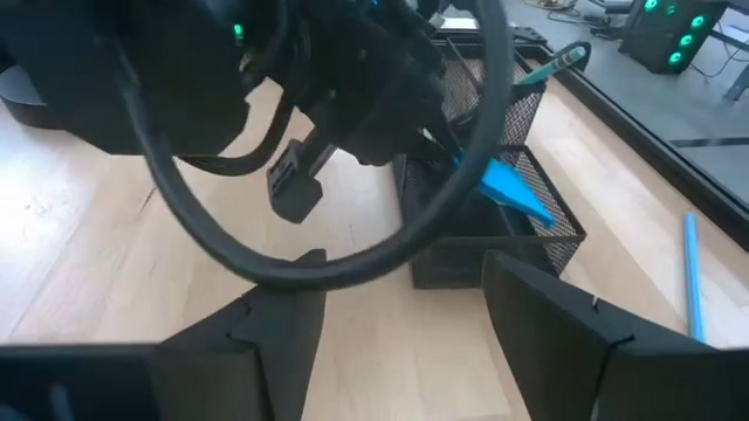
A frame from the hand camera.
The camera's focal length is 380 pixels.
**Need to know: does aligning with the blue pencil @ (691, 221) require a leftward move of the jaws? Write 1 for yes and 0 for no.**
0

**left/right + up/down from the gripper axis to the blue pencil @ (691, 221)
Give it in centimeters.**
26.3 cm right, then 6.7 cm down

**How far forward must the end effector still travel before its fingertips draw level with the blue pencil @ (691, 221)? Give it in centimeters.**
20.4 cm

